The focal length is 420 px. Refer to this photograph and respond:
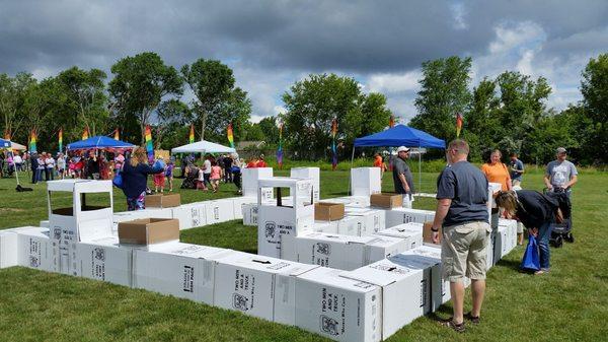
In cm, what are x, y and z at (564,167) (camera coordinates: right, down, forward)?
(464, -5, 754)

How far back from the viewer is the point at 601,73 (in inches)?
1742

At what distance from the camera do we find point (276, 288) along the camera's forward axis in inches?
149

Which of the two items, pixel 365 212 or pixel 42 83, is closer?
pixel 365 212

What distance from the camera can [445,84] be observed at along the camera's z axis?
5381 cm

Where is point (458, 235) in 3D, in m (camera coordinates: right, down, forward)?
(1.35, 0.57, 3.70)

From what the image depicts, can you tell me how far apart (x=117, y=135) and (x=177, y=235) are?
2856 centimetres

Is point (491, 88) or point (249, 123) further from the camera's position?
point (249, 123)

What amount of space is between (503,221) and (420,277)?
3.65 metres

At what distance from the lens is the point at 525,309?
424cm

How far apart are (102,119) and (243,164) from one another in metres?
46.9

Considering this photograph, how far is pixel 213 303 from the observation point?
421cm

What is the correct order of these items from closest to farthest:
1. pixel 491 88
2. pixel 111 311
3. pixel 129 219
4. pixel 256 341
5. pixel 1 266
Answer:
1. pixel 256 341
2. pixel 111 311
3. pixel 1 266
4. pixel 129 219
5. pixel 491 88

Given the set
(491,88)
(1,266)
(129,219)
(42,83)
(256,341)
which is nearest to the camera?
(256,341)

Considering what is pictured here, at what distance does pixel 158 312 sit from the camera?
4.02 meters

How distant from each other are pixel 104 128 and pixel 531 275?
6261 centimetres

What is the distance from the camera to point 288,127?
192ft

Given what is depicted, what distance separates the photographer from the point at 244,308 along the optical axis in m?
4.00

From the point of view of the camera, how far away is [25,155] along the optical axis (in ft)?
108

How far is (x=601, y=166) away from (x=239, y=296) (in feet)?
134

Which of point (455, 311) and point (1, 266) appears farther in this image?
point (1, 266)

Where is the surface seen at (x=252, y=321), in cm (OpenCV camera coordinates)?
(-46, 135, 381)

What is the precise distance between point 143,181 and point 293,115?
166ft
